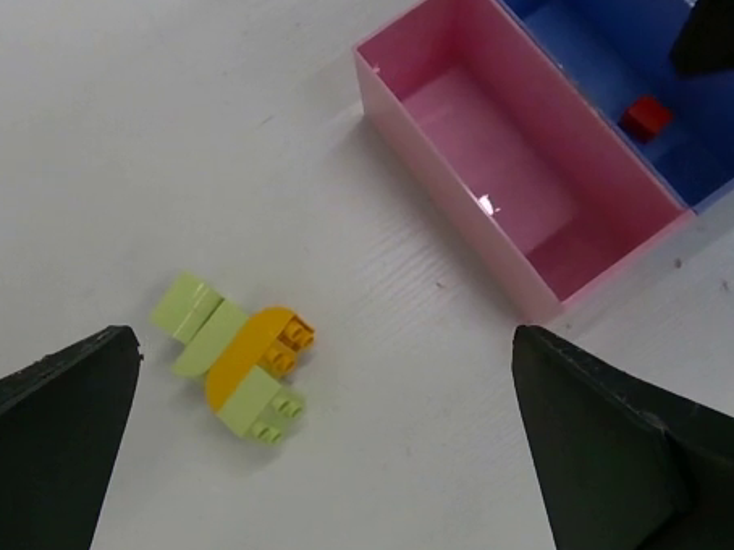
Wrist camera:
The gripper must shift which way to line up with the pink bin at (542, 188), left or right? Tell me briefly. Should be right.
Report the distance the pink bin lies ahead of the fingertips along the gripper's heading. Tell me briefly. Estimated 18.3 centimetres.
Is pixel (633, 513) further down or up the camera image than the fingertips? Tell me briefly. In the camera image, pixel (633, 513) appears further down.
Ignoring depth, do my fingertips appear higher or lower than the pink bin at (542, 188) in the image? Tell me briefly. The fingertips are lower in the image.
